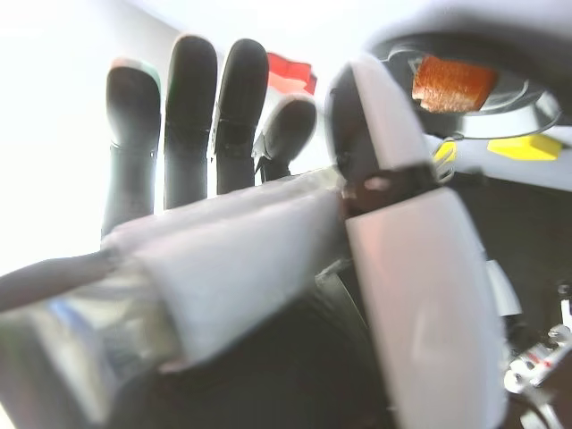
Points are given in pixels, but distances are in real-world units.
Operator: Checking: how far is the spot at <457, 49> from the spot at <523, 144>? Roughly is fine. Don't use digits.
Robot: seventeen centimetres
Operator: Checking: how far is the spot at <315, 75> from the spot at <498, 80>? Roughly is fine. Don't use digits.
Robot: fifteen centimetres
Operator: Checking: how far is the spot at <521, 17> from the spot at <404, 31>? Roughly is fine. Don't use digits.
Robot: six centimetres
Operator: Looking at this photo, what's the depth of the spot at <457, 49>? Roughly is fine. Don't use digits.
Robot: fifteen centimetres
Operator: What's the camera depth reading for the spot at <315, 75>? Roughly is fine. Don't use digits.
Robot: twenty-six centimetres
Operator: For the spot at <521, 17> and the spot at <404, 31>, whose distance to the camera is larger?
Robot: the spot at <404, 31>
